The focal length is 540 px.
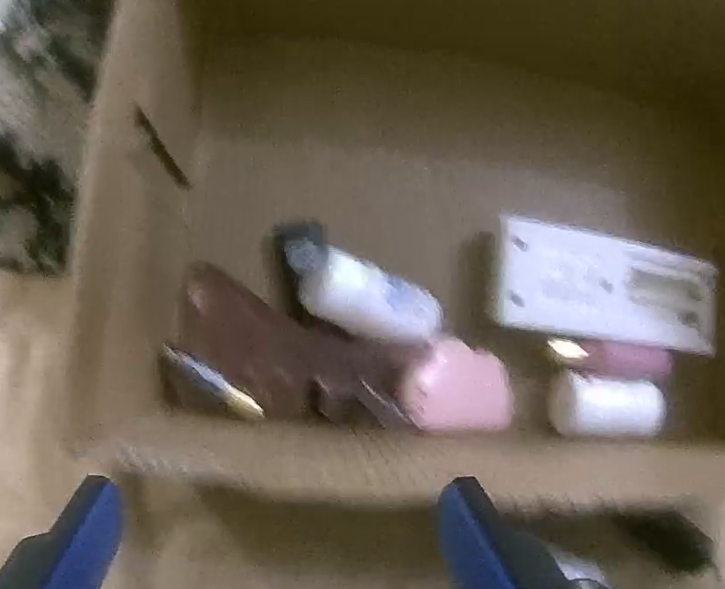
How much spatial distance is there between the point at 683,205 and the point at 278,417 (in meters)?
0.239

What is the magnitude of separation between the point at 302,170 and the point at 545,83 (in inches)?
5.36

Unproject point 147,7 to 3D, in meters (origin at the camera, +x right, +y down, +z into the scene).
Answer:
(-0.065, -0.095, 0.149)

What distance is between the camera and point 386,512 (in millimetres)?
200

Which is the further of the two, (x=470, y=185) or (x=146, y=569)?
(x=470, y=185)

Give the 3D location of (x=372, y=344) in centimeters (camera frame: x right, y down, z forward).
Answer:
(0.4, 1.9, 20.7)

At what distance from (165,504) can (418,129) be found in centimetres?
19.6

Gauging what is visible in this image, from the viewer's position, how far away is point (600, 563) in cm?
20.1

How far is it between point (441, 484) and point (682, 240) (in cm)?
21.3

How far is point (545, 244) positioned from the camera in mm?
224

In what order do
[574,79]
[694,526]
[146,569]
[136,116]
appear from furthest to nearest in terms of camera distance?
[574,79] > [694,526] > [146,569] > [136,116]

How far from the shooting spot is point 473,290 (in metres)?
0.237

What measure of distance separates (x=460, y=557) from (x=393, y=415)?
0.342 feet

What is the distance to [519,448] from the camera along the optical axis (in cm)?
19.1

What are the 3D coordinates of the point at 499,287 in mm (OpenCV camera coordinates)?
(57, -3, 221)

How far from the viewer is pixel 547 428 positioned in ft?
0.744

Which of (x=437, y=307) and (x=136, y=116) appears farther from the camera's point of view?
(x=437, y=307)

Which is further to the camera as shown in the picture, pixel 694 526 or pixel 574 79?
pixel 574 79

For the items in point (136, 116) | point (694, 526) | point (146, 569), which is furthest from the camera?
point (694, 526)

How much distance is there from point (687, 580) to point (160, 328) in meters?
0.267

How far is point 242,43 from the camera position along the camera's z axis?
0.785ft

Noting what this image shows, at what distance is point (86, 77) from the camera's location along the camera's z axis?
19.3cm

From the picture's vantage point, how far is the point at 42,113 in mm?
193
